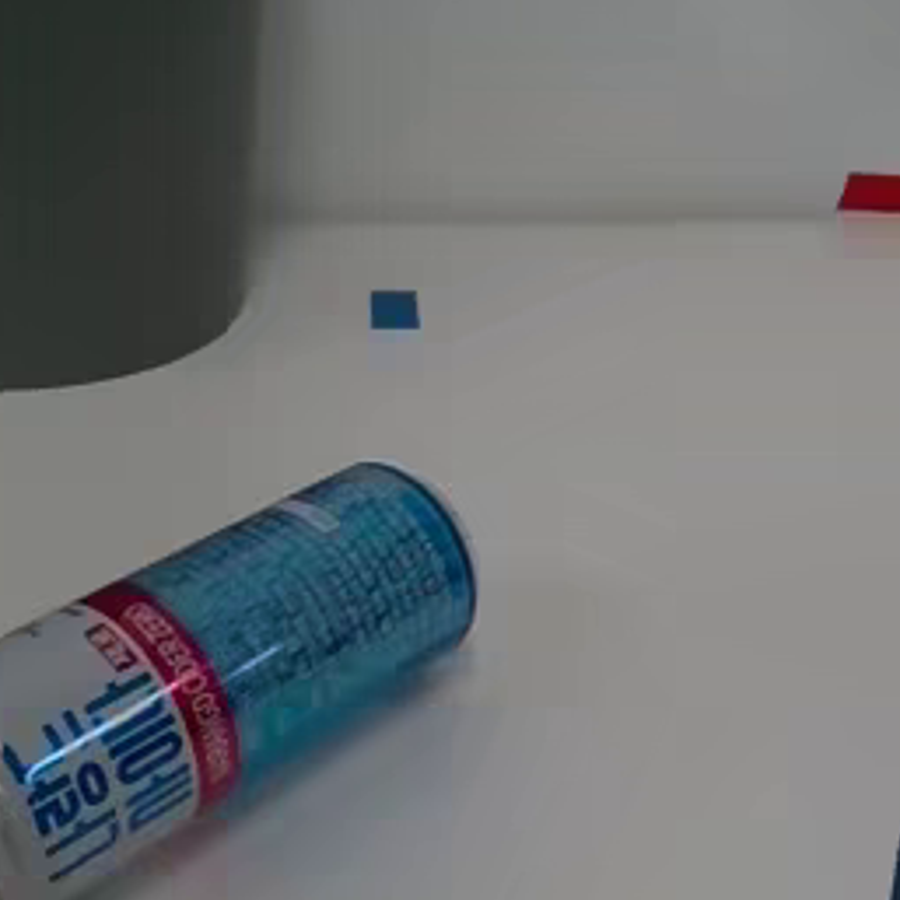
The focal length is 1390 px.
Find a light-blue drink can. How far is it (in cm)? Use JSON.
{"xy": [187, 695], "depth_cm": 27.6}
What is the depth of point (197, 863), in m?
0.295
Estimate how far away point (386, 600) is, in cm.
31.3
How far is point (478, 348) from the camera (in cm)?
52.7
